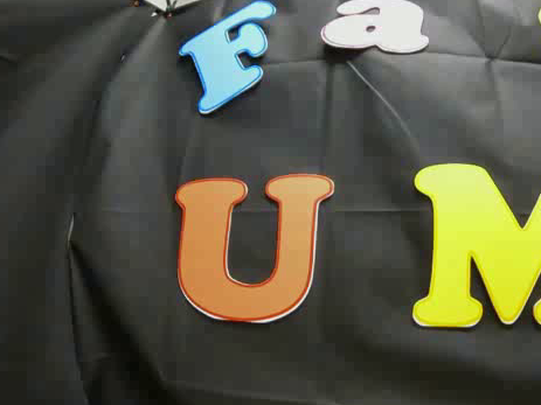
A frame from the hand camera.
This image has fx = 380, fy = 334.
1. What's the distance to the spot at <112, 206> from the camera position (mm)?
859 millimeters
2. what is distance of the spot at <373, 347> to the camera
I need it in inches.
24.4 inches
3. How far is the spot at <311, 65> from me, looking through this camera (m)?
0.887 meters
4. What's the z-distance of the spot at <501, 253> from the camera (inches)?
23.6 inches
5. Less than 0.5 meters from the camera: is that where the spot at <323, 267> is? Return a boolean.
False
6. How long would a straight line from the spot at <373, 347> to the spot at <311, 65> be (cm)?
75.2 centimeters
